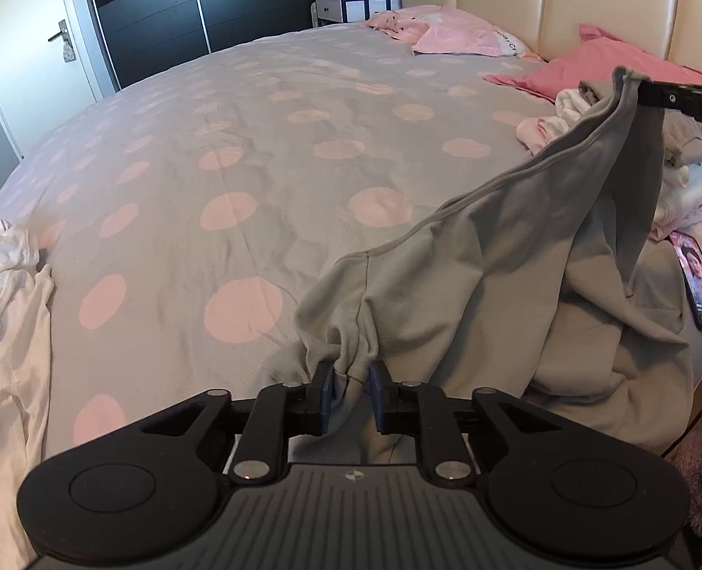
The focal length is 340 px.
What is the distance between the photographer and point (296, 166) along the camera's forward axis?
0.438 m

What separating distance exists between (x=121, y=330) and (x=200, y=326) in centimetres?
9.4

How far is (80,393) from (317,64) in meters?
0.901

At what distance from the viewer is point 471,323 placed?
0.627 feet

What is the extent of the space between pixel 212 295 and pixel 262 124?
382 mm

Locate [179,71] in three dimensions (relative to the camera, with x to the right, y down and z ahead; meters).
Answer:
(-0.668, -0.836, 1.026)

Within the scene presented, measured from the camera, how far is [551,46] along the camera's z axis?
78.1 cm

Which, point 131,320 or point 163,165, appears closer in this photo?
point 131,320

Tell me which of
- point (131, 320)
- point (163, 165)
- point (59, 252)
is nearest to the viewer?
point (131, 320)

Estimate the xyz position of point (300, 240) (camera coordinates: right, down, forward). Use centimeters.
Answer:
(-5.1, -4.5, 34.3)

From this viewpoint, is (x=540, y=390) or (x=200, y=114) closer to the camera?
(x=540, y=390)

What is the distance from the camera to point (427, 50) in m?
0.828

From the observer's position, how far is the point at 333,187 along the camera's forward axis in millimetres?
397

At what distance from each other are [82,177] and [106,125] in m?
0.377

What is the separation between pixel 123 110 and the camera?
807mm

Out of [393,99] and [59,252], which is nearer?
[59,252]

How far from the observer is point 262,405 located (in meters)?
0.088

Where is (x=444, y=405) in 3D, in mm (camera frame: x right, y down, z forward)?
(25, 33, 87)

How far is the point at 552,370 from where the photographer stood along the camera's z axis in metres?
0.186

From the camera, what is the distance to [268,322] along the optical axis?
282 millimetres

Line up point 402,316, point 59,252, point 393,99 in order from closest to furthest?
point 402,316
point 59,252
point 393,99

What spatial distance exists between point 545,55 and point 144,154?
1207mm

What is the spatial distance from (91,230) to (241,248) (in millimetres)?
280
